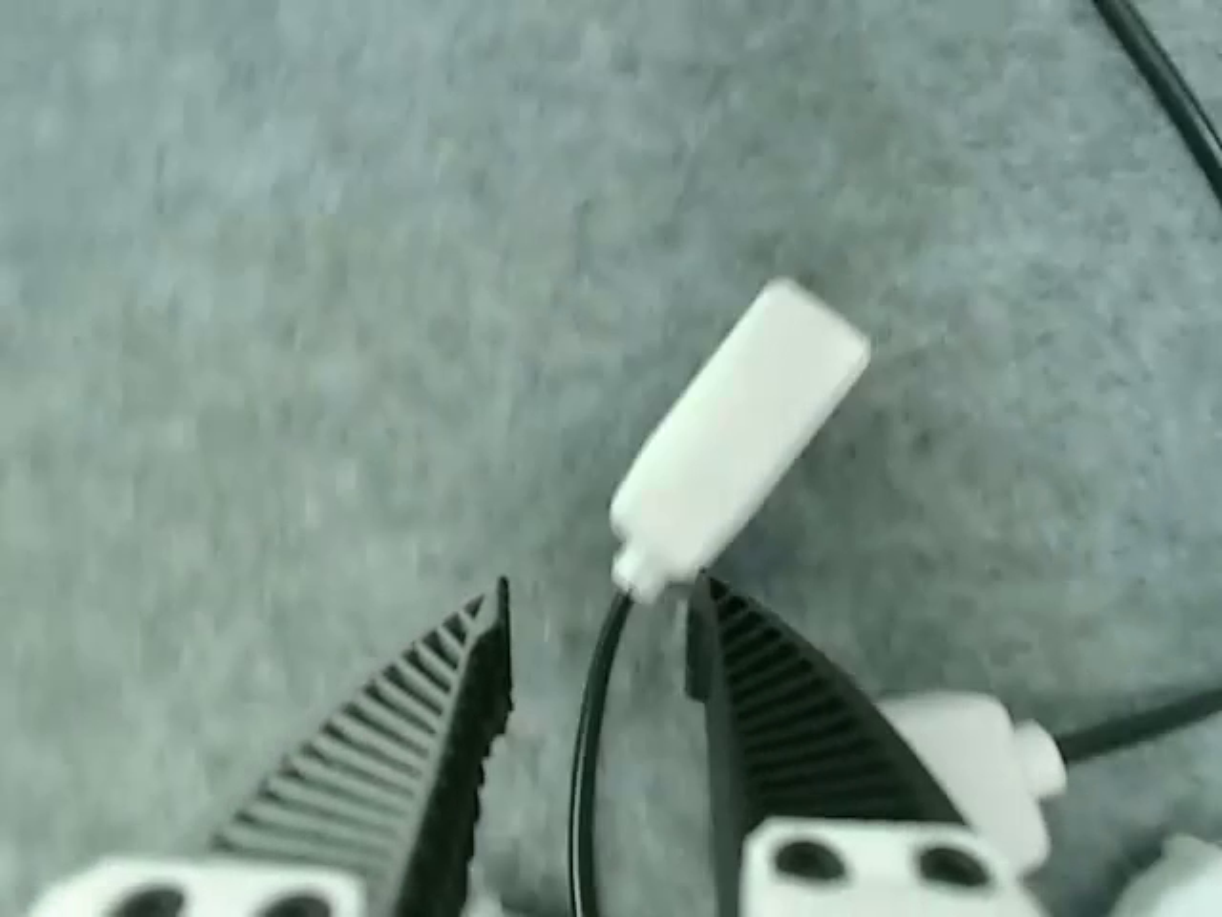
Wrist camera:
The width of the oblong socket is 0.02 m.
Based on the photo, the length of the oblong socket is estimated at 0.06 m.
